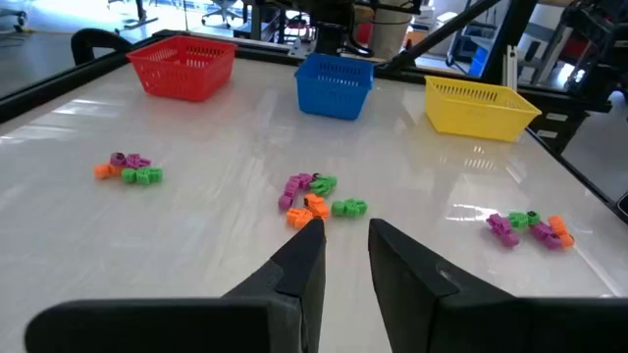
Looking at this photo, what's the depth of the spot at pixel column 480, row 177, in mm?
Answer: 407 mm
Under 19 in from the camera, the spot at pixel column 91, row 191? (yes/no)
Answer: Yes
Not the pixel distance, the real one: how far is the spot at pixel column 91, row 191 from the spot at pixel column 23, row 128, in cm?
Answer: 16.6 cm
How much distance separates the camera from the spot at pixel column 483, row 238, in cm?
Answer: 30.7 cm
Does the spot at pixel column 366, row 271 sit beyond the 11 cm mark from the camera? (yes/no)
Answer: Yes
